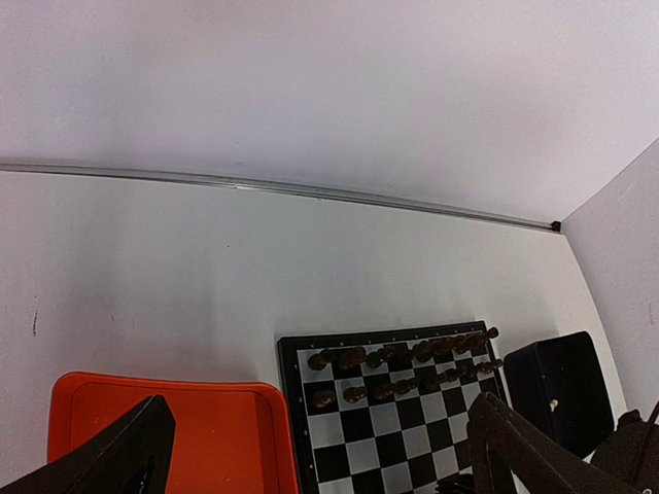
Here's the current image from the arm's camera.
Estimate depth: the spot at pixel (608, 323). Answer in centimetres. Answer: Around 58.1 cm.
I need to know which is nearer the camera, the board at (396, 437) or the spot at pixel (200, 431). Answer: The spot at pixel (200, 431) is nearer.
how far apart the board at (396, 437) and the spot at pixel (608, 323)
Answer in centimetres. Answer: I get 62.9 cm.
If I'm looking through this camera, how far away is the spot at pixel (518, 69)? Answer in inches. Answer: I'd estimate 13.9 in.
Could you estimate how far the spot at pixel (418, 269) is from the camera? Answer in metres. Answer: The spot at pixel (418, 269) sits about 0.458 m away.
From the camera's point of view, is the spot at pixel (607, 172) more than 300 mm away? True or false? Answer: true
